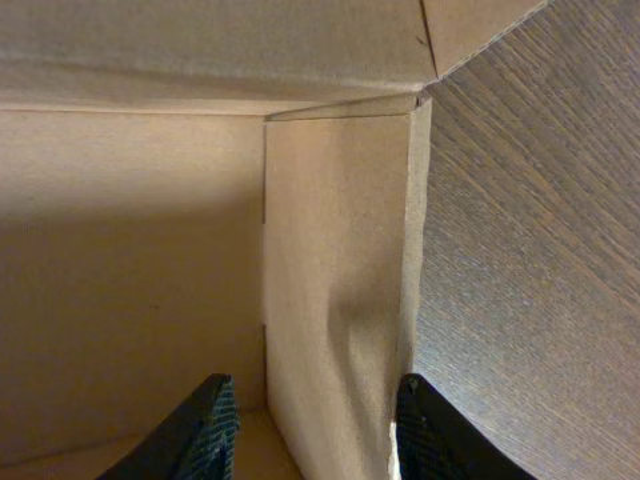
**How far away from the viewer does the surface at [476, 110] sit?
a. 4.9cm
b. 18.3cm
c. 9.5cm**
b

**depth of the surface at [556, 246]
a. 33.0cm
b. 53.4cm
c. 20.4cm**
c

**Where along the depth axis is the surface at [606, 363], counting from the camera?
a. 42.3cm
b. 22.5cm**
b

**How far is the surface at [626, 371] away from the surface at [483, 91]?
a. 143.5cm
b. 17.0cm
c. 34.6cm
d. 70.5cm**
b

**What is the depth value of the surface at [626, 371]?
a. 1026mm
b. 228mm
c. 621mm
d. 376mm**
b

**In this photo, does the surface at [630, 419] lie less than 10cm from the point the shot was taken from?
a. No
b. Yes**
a

